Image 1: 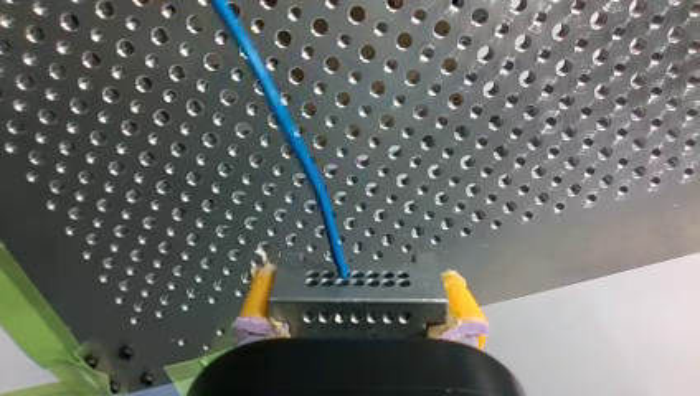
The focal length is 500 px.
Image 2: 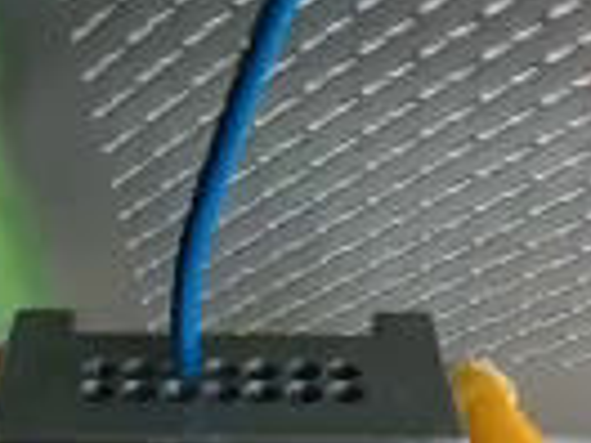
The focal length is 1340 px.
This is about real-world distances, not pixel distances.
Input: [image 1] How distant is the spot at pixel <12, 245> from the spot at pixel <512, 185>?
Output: 12.6in
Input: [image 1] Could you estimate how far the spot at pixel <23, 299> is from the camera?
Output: 13.5in
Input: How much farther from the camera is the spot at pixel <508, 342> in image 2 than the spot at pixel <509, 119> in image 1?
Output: 11.4in
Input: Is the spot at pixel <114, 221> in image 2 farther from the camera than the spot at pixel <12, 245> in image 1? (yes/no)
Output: yes
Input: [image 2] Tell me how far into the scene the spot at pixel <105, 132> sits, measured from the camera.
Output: 19.8in
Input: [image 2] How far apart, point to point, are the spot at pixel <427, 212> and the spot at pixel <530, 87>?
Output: 3.1in
